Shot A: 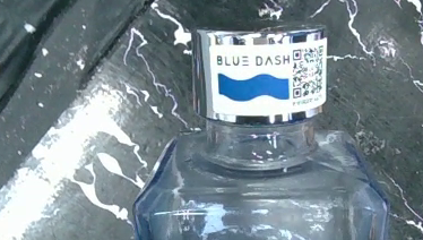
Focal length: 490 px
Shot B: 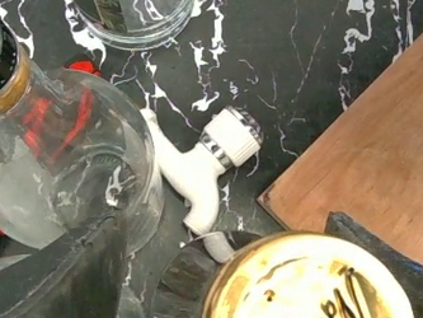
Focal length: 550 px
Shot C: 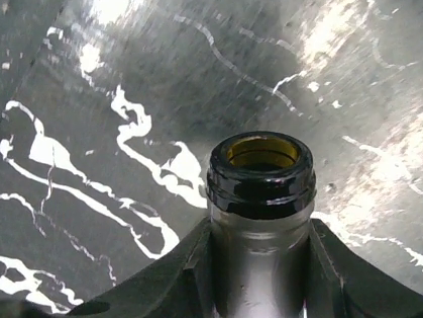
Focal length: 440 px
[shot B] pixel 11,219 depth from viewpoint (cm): 25.2
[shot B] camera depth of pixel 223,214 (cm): 39.6
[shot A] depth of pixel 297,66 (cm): 11.1
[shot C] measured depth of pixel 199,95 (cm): 19.7
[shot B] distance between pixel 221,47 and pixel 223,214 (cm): 13.1
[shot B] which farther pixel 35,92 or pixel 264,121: pixel 264,121
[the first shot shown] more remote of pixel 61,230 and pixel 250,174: pixel 61,230
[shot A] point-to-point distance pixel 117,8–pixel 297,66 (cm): 19.3
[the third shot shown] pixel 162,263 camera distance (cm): 10.1
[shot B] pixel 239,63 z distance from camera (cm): 42.6
